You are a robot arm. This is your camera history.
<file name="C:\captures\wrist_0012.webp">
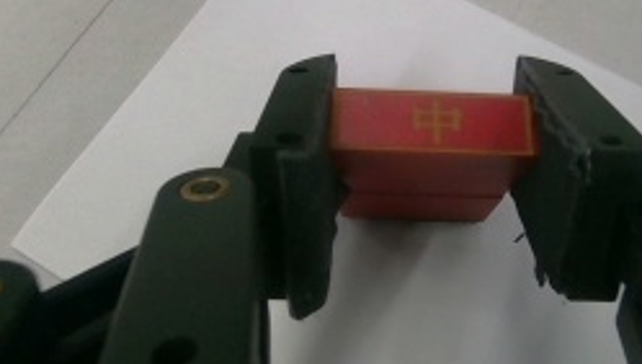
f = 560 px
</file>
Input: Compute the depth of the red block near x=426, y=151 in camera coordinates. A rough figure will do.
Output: 94 millimetres.
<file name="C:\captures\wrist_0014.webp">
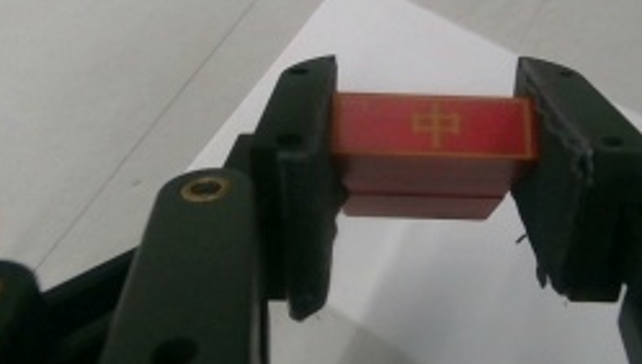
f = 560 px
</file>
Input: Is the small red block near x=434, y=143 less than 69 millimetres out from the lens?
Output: Nope.
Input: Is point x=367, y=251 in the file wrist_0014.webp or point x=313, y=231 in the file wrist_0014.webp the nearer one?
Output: Point x=313, y=231 in the file wrist_0014.webp.
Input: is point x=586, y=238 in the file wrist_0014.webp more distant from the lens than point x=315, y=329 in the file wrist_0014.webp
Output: Nope.
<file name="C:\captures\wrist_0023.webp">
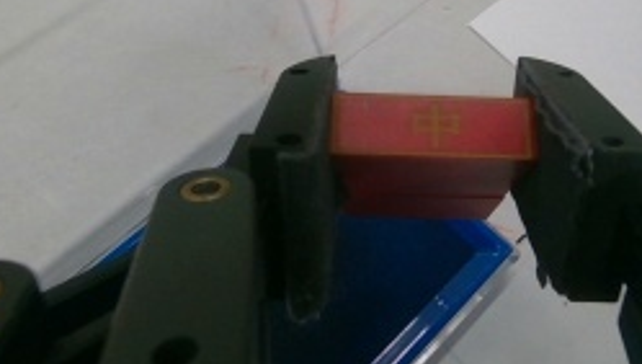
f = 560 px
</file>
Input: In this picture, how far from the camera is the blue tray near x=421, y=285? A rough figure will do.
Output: 164 millimetres.
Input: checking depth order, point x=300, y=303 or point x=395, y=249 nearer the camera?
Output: Point x=300, y=303.
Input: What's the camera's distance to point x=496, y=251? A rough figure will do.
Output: 165 millimetres.
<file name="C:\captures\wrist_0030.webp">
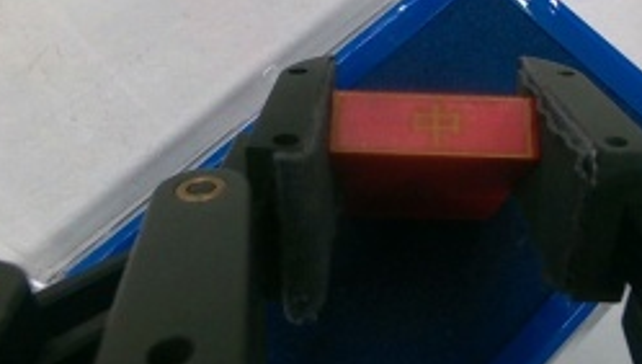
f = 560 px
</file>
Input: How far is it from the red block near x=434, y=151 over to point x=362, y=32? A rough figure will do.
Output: 53 millimetres.
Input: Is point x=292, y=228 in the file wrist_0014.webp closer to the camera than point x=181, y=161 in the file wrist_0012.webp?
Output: Yep.
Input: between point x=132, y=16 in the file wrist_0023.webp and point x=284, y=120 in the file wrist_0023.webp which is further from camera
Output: Point x=132, y=16 in the file wrist_0023.webp.
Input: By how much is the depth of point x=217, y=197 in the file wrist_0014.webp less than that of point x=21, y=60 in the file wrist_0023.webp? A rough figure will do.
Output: 136 millimetres.
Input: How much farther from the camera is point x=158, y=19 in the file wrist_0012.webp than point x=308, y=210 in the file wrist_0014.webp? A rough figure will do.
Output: 61 millimetres.
